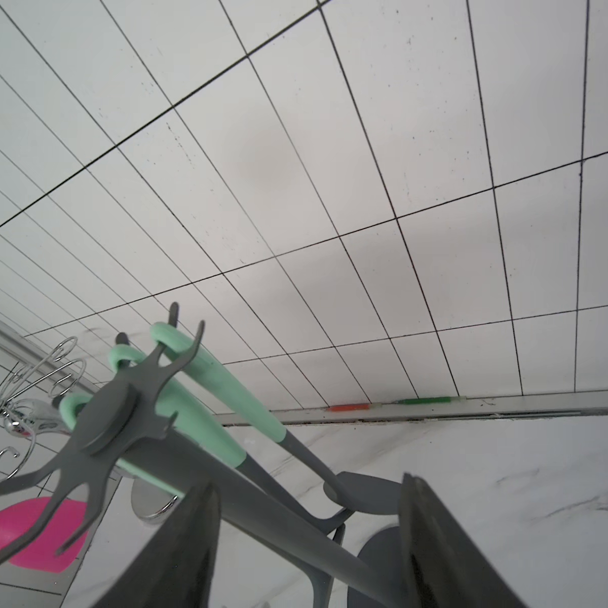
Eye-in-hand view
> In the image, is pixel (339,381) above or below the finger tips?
Above
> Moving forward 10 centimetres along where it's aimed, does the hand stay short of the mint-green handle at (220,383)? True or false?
False
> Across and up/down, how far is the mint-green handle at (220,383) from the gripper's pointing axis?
Left: 4.7 centimetres / down: 2.8 centimetres
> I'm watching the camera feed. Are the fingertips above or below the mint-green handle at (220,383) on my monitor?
Below
